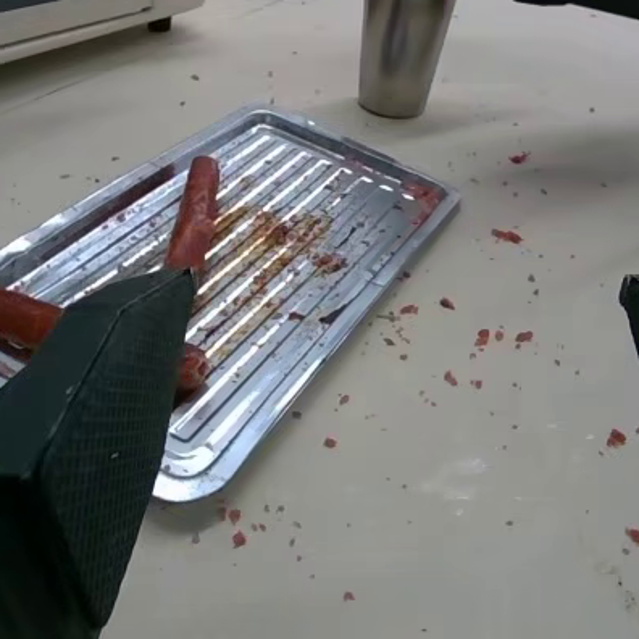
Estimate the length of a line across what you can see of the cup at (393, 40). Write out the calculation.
Actual size ~ 5.2 cm
Edge pixels: (362, 39), (443, 44)
Size in the image = sqrt((443 - 362)**2 + (44 - 39)**2) = 81 px
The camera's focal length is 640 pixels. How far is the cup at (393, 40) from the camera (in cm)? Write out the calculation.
Depth = focal length * actual size / size in the image = 640 * 5.2 / 81 = 41.1 cm
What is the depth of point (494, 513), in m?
0.200
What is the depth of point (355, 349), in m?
0.250
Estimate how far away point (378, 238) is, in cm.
30.8
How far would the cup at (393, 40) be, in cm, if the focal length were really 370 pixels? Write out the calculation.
Depth = focal length * actual size / size in the image = 370 * 5.2 / 81 = 23.8 cm
